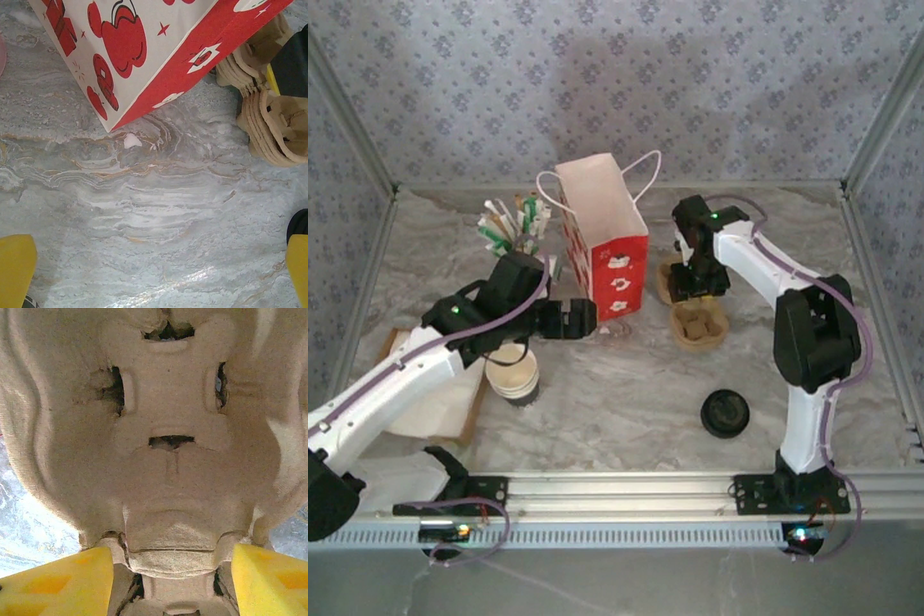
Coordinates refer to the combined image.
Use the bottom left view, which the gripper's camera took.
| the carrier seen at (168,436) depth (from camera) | 121 millimetres |
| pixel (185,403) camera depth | 114 millimetres |
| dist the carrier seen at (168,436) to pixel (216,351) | 43 millimetres |
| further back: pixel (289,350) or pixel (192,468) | pixel (192,468) |
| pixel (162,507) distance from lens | 91 millimetres |
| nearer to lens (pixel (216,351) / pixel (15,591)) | pixel (15,591) |
